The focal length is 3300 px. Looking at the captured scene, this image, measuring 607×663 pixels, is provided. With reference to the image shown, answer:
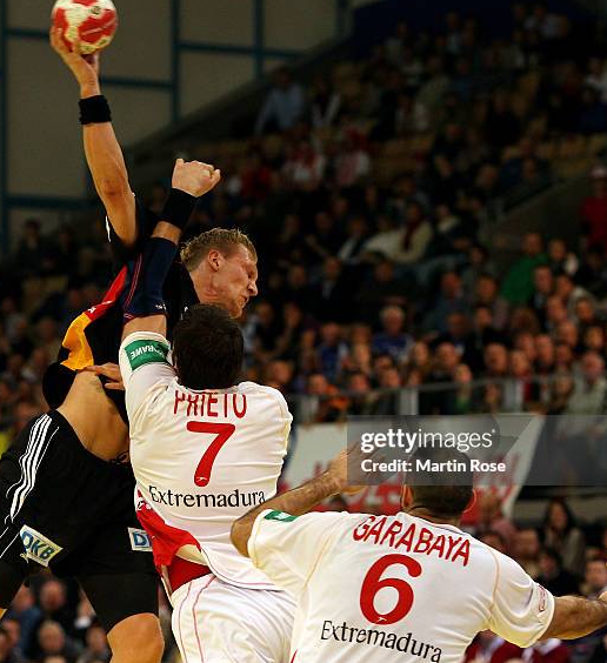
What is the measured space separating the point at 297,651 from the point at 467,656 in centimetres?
1360

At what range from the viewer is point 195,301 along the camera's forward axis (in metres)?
12.4

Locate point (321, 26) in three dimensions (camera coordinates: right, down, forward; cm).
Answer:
(29, -481, 5203)

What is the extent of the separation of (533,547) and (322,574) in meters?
14.5

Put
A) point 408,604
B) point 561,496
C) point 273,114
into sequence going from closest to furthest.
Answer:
1. point 408,604
2. point 561,496
3. point 273,114

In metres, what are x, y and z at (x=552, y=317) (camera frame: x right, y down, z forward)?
(2.12, -0.12, 28.10)

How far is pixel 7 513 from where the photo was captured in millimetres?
12535

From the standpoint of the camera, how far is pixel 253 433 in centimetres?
1100

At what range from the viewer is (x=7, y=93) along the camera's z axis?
48011mm

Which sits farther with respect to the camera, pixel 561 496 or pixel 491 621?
pixel 561 496

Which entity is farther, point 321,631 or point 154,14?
point 154,14

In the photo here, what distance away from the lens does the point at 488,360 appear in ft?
89.2

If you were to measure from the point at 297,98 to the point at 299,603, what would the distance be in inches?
1456

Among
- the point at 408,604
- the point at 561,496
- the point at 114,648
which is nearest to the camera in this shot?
the point at 408,604

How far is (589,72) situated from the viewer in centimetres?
3871

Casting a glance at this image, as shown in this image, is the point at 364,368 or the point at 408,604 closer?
the point at 408,604

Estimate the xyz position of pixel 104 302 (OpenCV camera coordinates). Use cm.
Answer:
(-75, -11, 1240)

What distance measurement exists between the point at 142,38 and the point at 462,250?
16.4m

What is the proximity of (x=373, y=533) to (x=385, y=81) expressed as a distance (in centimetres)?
3452

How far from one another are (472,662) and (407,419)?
2930 millimetres

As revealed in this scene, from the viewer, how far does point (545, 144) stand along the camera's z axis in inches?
1519

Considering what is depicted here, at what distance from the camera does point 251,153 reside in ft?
148

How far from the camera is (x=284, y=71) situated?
4753cm
